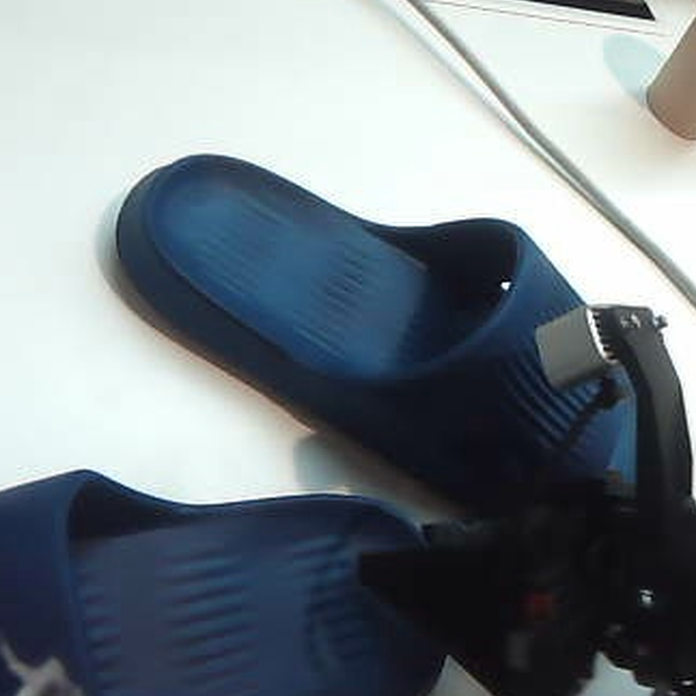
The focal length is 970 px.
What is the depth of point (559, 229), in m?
0.562
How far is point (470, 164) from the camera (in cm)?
55.5
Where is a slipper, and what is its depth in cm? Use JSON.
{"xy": [391, 332], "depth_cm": 43.4}
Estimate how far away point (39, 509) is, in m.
0.277
